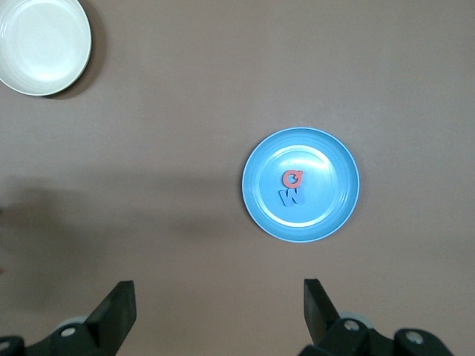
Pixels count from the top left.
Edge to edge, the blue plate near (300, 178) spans 19.7 centimetres.
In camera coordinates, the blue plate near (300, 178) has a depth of 50.0 centimetres.
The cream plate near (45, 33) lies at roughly 51.7 centimetres from the camera.
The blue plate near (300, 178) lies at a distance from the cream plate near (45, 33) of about 52.9 centimetres.
